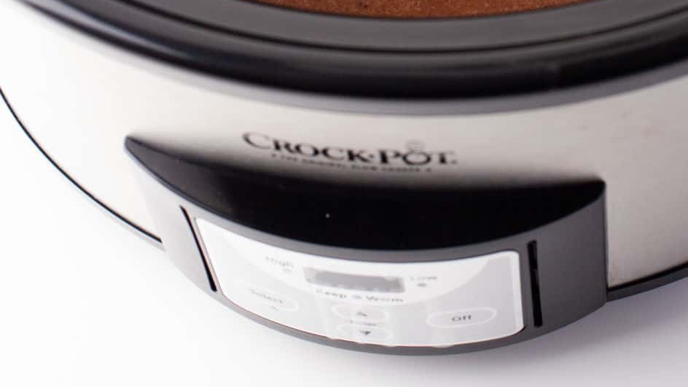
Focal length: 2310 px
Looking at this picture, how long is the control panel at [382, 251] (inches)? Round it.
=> About 5 in.
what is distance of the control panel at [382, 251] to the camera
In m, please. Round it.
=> Roughly 0.69 m from the viewpoint.
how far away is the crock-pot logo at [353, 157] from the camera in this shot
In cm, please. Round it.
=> Depth: 68 cm.
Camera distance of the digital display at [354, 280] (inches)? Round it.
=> It's about 28 in away.
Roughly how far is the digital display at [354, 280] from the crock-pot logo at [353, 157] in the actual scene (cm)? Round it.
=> Around 5 cm, point to point.
